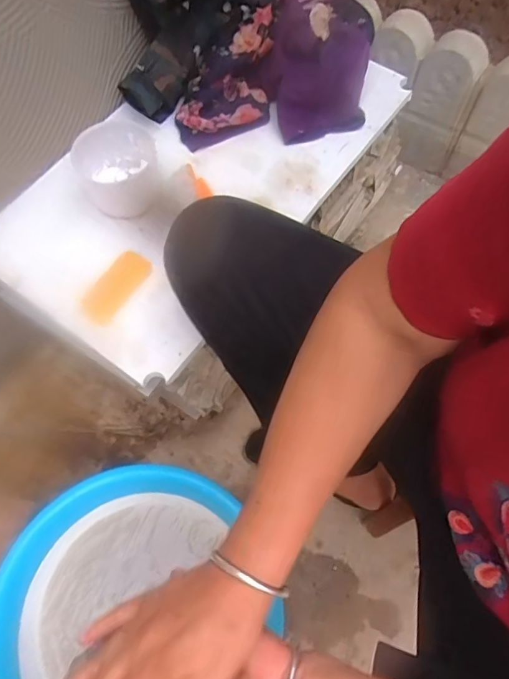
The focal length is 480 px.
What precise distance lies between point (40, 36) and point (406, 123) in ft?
1.954

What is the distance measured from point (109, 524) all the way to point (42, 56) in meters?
0.621

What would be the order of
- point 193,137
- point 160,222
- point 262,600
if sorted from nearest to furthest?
point 262,600, point 160,222, point 193,137

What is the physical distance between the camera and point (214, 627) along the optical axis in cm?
30.7

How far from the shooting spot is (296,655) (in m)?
0.323

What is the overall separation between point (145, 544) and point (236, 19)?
762 millimetres

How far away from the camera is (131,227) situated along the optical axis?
0.666 metres

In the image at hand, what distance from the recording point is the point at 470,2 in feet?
3.538

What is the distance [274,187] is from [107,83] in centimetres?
29.3

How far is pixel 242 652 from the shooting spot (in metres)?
0.311

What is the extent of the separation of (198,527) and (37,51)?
2.134 ft

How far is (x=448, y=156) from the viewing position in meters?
0.883

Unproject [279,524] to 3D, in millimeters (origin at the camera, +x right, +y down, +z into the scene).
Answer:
(18, 129, 334)

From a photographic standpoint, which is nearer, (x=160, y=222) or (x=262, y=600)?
(x=262, y=600)

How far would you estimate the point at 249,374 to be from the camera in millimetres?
588

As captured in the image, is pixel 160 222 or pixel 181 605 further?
pixel 160 222

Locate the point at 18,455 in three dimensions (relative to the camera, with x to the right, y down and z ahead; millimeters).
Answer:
(-375, 186, 771)

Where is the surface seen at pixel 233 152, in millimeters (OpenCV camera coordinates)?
(-31, -268, 706)

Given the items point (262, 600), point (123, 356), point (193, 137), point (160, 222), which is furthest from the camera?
point (193, 137)

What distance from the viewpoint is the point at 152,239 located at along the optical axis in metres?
0.671

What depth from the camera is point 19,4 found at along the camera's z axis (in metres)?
0.585

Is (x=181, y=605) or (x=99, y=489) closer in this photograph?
(x=181, y=605)

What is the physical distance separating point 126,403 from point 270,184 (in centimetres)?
41.9
